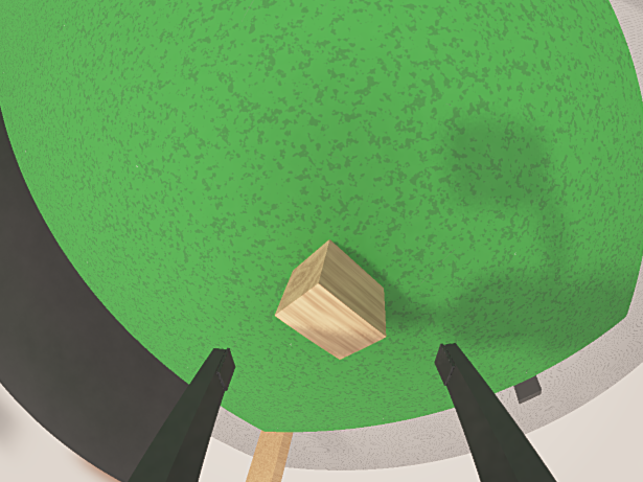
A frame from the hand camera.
how far away is the block at (334, 302) from the camera in this shot
Report lengths in cm. Reply in plain English.
10.2 centimeters from the camera.
Depth to the surface at (533, 104), please. Report lengths in cm. Reply in plain English.
7.6 centimeters, roughly.
The surface at (133, 255) or the surface at (384, 146), farther from camera? Reply in plain English.
The surface at (133, 255), by depth.
Could you figure out which of the surface at (187, 282) and the surface at (488, 147) is farther away? Reply in plain English.
The surface at (187, 282), I'd say.
How far do you reckon the block at (334, 302) is from the surface at (133, 255) in cm? Reply in plain English.
I'd say 16.4 centimeters.
Tell me the distance from the viewpoint to the surface at (602, 229). Report lengths in cm. Reply in plain English.
Somewhere near 9.3 centimeters.
So is the surface at (265, 38) further from the camera than 17 centimeters, would you say?
No.
Say how far the surface at (533, 104) is from the surface at (384, 146). Report lengths in cm. Reply in plain English.
approx 7.8 centimeters
